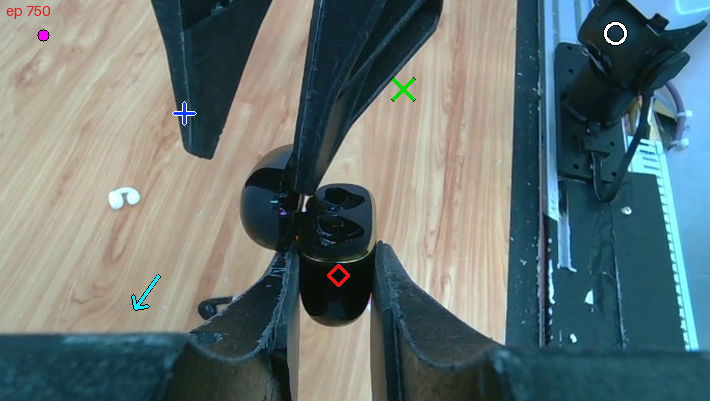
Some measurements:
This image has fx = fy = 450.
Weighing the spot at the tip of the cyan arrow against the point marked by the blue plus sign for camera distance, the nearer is the point marked by the blue plus sign.
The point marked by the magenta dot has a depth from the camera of 531 mm.
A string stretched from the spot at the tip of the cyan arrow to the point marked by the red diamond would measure 331 mm.
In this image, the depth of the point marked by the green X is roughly 524 mm.
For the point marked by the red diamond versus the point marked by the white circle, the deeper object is the point marked by the white circle.
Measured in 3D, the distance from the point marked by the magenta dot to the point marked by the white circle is 629 mm.
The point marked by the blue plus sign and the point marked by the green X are 411 mm apart.
